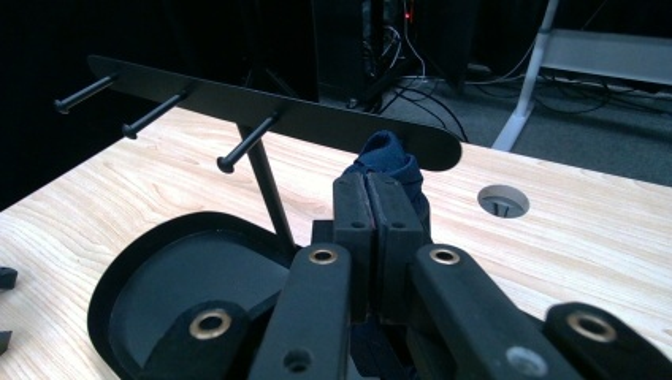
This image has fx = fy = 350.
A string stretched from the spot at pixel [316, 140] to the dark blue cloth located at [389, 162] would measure 58 millimetres.
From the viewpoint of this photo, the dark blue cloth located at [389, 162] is 125 millimetres away.
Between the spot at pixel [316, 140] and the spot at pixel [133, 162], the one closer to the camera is the spot at pixel [316, 140].
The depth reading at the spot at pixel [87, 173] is 481 millimetres.
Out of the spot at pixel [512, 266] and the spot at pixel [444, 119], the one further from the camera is the spot at pixel [444, 119].
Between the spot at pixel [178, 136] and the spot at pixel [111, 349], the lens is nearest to the spot at pixel [111, 349].
